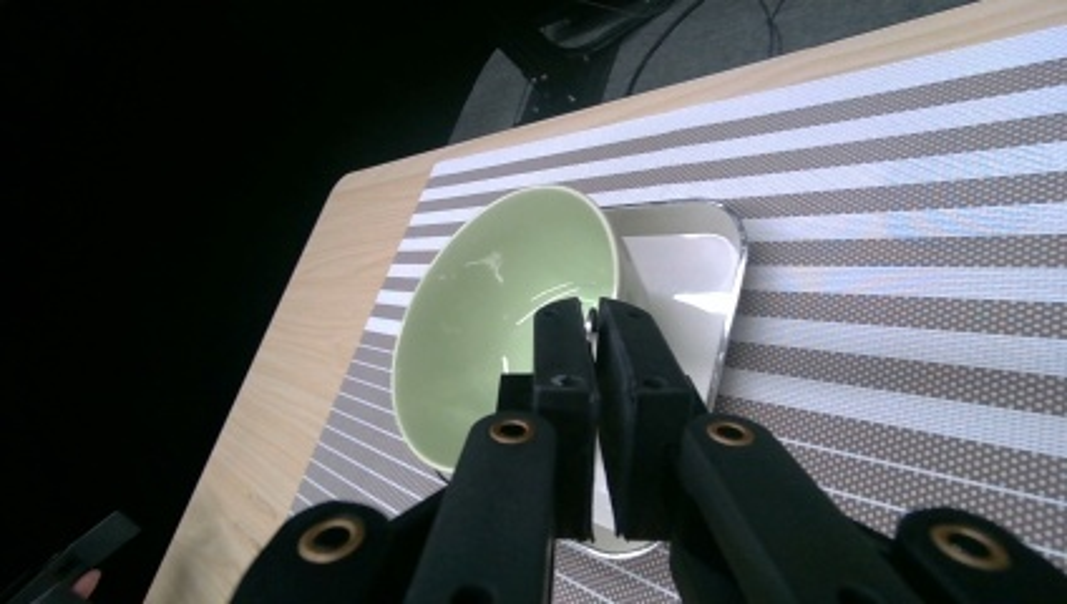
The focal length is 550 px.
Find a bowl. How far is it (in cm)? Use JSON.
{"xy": [532, 255], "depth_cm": 26.3}
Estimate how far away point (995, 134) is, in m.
0.189
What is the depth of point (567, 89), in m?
1.583
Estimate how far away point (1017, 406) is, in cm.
15.5
